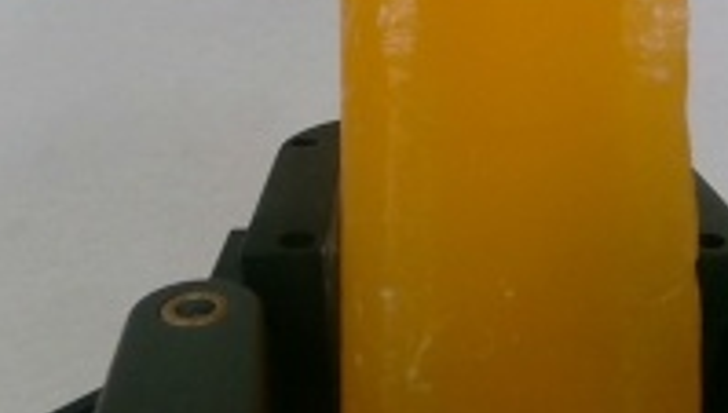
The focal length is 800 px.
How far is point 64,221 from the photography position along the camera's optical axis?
19.4 centimetres

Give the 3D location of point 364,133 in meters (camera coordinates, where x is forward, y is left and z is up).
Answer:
(0.077, 0.000, 0.007)

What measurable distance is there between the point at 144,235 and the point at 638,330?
14.2 cm

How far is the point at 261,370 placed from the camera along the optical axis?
0.229 feet

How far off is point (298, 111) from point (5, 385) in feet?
0.305

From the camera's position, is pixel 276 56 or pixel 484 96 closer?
pixel 484 96

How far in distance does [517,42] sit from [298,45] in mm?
130

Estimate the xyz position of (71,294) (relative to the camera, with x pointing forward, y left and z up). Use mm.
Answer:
(191, 68, -21)

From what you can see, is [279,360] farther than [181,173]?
No

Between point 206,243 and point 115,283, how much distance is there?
0.023 meters

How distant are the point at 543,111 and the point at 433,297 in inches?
0.81

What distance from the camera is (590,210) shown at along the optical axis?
2.91 inches

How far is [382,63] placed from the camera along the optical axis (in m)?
0.076

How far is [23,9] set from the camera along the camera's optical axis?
205 mm

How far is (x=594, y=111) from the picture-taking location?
75 mm

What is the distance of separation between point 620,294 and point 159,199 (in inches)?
5.56

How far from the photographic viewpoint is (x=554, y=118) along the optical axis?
2.93 inches

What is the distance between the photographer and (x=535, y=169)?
0.244 ft

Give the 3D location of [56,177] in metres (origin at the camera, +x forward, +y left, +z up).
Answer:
(0.196, 0.074, 0.007)

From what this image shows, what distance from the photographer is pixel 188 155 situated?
0.196 meters

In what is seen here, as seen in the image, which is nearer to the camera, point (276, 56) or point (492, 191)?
point (492, 191)
